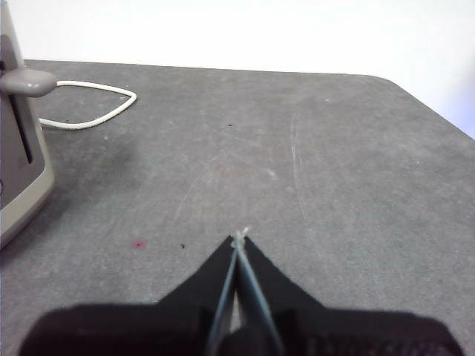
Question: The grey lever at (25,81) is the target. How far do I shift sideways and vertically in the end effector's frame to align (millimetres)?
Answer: left 142 and up 51

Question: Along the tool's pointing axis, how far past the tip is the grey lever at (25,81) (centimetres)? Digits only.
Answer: 11

